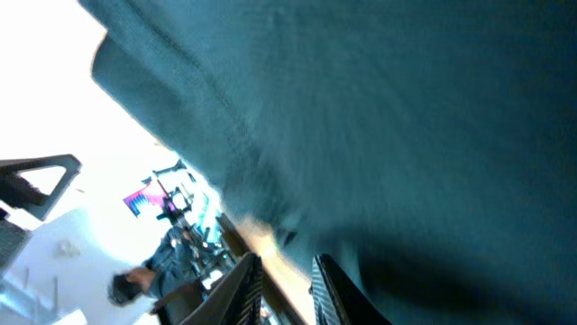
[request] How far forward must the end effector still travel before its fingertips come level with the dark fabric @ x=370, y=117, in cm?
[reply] 0.6 centimeters
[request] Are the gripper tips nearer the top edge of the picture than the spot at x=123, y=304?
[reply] Yes
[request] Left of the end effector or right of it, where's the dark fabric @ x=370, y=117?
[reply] Right
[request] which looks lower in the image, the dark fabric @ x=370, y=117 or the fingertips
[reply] The fingertips
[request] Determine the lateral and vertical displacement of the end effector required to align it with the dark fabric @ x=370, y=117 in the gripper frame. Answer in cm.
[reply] Right: 2.3 centimeters; up: 4.9 centimeters
